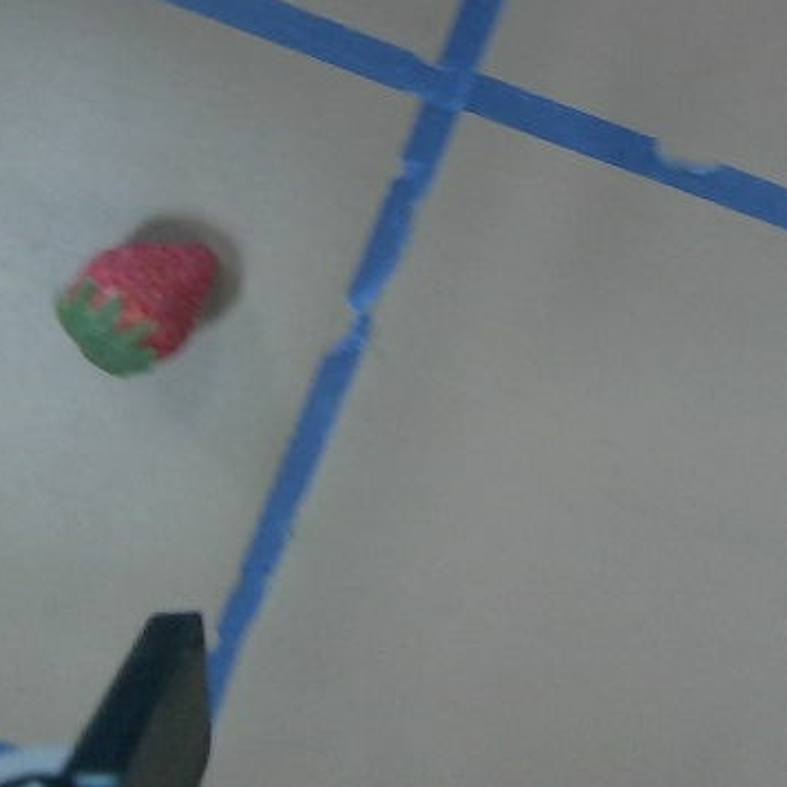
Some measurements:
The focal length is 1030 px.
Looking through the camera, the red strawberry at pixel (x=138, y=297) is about 24.0 centimeters away.
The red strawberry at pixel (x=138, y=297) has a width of 3.8 centimeters.
